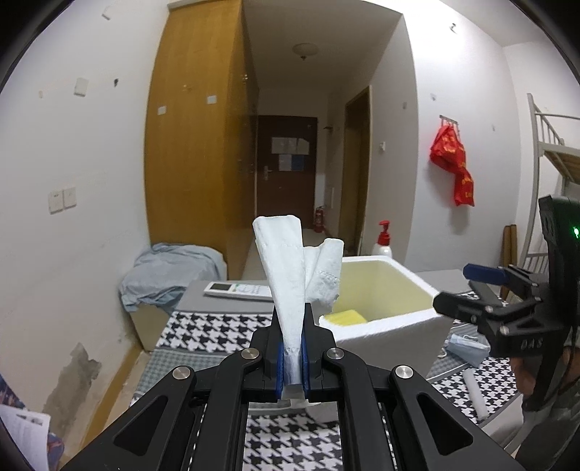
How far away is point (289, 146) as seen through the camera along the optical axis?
3579 mm

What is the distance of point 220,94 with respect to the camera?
1.10m

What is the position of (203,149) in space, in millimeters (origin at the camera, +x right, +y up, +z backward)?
(-556, 646, -1221)

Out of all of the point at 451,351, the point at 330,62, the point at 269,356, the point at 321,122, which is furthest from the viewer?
the point at 321,122

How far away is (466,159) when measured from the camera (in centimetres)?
124.5

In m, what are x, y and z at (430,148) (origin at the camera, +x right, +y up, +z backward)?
(0.950, 0.713, -1.192)

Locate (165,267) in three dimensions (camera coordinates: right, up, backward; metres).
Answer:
(-0.736, -0.093, -1.160)

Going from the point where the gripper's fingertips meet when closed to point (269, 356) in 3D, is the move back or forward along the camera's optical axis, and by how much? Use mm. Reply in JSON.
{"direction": "back", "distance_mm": 51}

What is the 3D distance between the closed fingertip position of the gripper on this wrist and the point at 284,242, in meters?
0.04

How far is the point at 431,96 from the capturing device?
1073 mm

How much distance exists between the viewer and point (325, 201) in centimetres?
378.8

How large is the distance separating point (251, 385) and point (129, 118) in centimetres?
153.9

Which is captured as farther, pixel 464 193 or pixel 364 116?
pixel 364 116

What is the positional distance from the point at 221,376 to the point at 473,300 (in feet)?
0.53

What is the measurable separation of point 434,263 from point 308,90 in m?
3.50

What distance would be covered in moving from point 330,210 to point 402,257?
2107 millimetres

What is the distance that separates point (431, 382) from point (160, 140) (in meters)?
1.71

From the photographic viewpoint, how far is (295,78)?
271.9 centimetres

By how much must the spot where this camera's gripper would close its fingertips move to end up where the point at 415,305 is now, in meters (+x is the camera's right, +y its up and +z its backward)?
(0.162, -0.035, -0.125)

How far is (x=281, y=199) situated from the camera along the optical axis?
3.90 m

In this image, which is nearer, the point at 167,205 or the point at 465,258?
the point at 167,205

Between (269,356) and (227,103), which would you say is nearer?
(269,356)

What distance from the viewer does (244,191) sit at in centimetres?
238.6

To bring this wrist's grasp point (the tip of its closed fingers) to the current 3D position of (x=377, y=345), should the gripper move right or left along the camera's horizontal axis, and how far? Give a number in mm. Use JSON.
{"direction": "right", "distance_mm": 78}

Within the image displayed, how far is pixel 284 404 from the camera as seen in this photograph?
0.26m

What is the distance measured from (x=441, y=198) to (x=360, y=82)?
1693 millimetres

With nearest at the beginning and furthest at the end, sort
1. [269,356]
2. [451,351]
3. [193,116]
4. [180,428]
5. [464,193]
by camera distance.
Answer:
1. [180,428]
2. [269,356]
3. [451,351]
4. [193,116]
5. [464,193]
